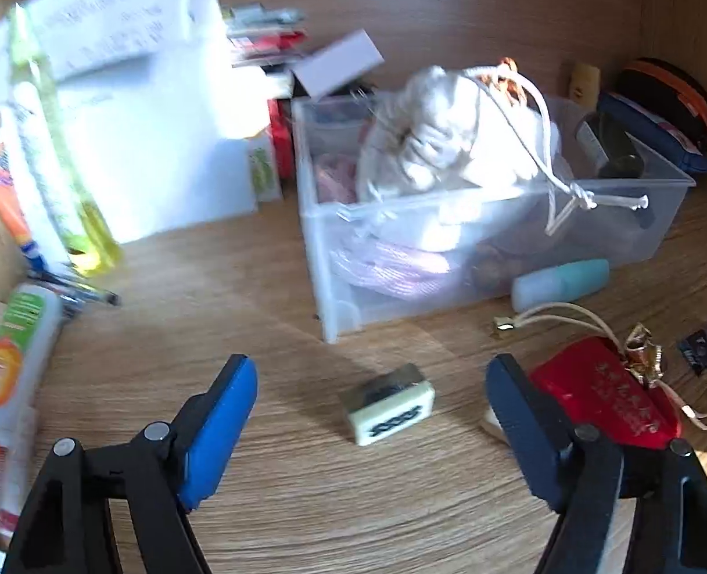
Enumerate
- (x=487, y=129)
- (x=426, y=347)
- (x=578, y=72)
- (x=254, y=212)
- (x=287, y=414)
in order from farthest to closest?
(x=578, y=72) → (x=254, y=212) → (x=426, y=347) → (x=287, y=414) → (x=487, y=129)

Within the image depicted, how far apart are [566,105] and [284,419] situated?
34.7cm

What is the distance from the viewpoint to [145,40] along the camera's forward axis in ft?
0.451

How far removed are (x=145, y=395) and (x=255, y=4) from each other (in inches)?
13.52

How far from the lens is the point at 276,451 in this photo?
141 millimetres

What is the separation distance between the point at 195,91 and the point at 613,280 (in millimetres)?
314

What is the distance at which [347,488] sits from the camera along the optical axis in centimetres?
12.8

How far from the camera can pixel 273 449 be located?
0.465 ft

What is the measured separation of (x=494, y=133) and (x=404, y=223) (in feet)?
0.165

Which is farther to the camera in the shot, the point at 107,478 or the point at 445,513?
the point at 445,513

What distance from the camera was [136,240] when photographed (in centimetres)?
26.4

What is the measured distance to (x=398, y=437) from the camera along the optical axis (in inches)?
5.64

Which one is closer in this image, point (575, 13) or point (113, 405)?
point (113, 405)

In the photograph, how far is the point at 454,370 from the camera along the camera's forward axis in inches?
6.48

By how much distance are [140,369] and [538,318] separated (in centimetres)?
22.0

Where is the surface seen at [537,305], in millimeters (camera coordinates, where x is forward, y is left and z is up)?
(178, -100, -11)

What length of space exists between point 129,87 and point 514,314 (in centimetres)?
29.2

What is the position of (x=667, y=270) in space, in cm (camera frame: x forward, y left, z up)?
(19.6, -24.2, 0.8)

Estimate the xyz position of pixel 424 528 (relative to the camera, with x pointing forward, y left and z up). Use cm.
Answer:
(11.3, -2.6, -9.4)

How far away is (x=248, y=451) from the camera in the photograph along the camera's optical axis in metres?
0.141

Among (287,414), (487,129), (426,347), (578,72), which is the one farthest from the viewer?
(578,72)

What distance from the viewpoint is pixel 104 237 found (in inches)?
9.07

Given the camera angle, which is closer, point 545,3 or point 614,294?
point 614,294
